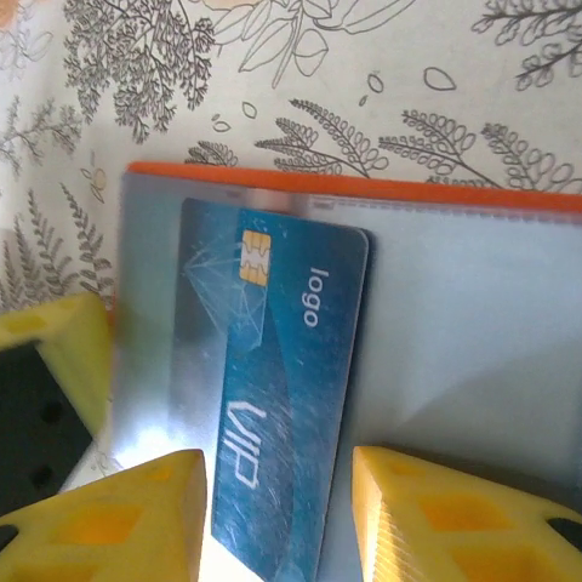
Operator: what side of the card holder at [428, 194] is the gripper on, horizontally speaking, in this image? Return JSON.
Robot: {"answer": "left"}
Operator: Left or right: which way does the blue credit card travel to reach the card holder at [428, 194] in this shot? Return JSON.
Robot: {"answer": "right"}
Operator: Along the gripper's pointing axis, does a displacement of 1 centimetre bring the fingertips beyond the plane level with the blue credit card? Return JSON.
Robot: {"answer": false}
Operator: In the image, should the card holder at [428, 194] move up or down to reach the blue credit card? Return JSON.
Robot: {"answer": "down"}
